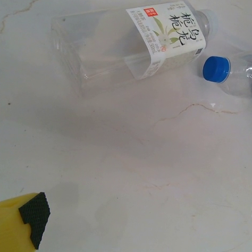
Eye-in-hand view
Operator: Sighting down the gripper, is the white-label bottle at <135, 43> within 3 cm of that line?
Robot: No
Operator: How far ahead, along the approach direction, is the white-label bottle at <135, 43> from the gripper fingers? I need it in centimeters.
Robot: Roughly 14.1 cm
